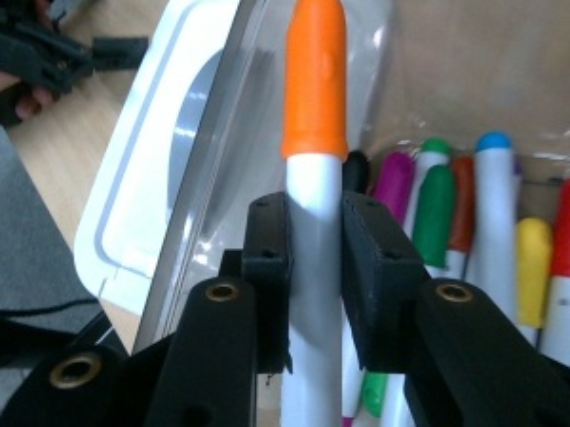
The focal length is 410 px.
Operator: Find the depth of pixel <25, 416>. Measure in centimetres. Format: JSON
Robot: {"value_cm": 5.0}
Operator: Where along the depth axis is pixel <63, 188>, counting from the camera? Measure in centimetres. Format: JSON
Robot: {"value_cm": 30.9}
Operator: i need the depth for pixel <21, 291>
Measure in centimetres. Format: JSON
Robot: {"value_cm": 117.5}
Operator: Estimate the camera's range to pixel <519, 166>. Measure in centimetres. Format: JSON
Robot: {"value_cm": 19.7}
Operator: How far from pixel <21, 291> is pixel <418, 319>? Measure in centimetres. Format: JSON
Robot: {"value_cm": 137.3}
